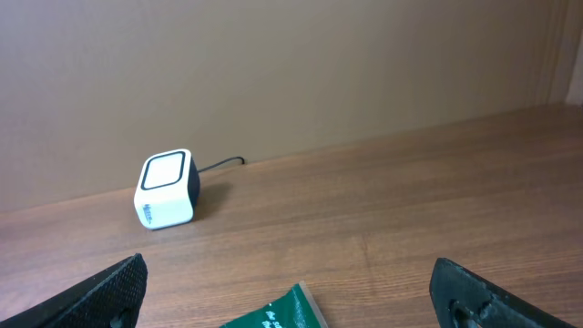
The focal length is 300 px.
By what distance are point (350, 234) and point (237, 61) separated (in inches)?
14.54

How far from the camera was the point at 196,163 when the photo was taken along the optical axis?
0.639m

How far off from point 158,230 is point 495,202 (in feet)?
1.592

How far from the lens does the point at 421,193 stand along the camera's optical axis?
0.414 meters

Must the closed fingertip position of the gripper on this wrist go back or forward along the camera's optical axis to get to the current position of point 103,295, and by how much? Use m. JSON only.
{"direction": "back", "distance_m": 0.021}

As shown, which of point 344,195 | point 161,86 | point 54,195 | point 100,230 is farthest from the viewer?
point 54,195

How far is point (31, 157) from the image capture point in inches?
24.83

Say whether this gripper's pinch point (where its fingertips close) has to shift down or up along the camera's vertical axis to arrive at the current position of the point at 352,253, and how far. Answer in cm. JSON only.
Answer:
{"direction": "down", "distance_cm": 7.0}

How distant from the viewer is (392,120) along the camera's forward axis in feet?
1.960

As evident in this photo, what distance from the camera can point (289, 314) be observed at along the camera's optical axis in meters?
0.262

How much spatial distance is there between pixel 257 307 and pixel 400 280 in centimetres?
14.9

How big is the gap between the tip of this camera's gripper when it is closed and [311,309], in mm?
198

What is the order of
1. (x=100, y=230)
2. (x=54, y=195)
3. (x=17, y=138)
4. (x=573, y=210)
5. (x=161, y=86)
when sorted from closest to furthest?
(x=573, y=210)
(x=100, y=230)
(x=161, y=86)
(x=17, y=138)
(x=54, y=195)

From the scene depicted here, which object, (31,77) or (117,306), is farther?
(31,77)

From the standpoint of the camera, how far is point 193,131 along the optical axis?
1.988 feet

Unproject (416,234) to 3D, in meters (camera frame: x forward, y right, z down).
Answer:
(0.347, 0.151, 0.085)

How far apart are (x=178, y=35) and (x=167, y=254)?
0.374 metres

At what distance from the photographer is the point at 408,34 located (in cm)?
52.4

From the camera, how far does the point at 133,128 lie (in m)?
0.603

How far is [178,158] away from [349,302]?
369 millimetres

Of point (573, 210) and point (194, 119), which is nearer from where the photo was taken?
point (573, 210)

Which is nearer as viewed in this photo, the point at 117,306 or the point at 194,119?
the point at 117,306

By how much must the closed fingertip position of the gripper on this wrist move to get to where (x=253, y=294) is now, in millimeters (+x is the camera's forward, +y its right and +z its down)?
(225, -38, 108)

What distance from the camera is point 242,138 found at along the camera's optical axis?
2.013 feet

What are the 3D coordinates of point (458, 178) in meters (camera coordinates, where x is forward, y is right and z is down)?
(0.428, 0.248, 0.022)

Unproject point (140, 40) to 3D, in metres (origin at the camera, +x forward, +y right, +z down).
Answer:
(0.527, -0.266, -0.220)

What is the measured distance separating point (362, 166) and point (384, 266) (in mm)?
230
